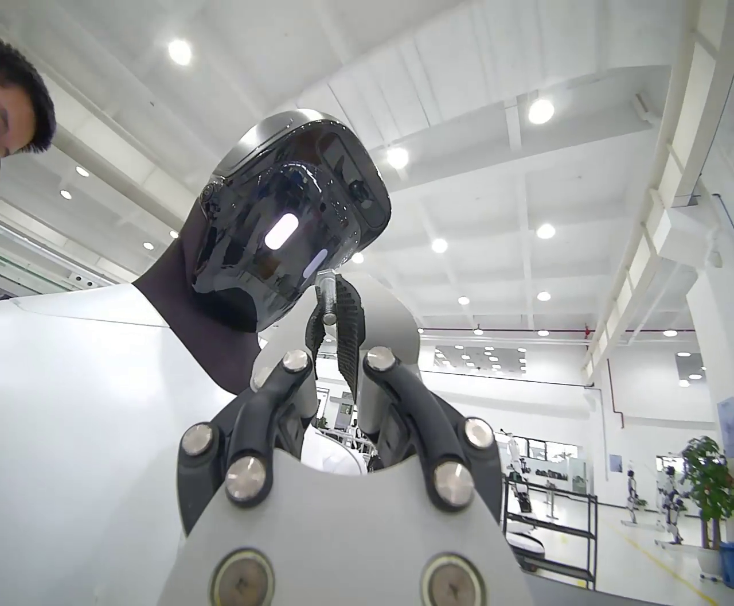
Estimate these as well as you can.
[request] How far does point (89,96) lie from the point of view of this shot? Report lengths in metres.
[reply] 3.33
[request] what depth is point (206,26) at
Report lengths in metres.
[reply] 2.64
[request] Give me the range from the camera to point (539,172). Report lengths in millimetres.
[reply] 4118
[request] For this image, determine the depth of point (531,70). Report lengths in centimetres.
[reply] 288
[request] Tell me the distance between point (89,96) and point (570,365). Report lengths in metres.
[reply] 10.30
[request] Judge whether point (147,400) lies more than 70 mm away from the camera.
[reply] Yes
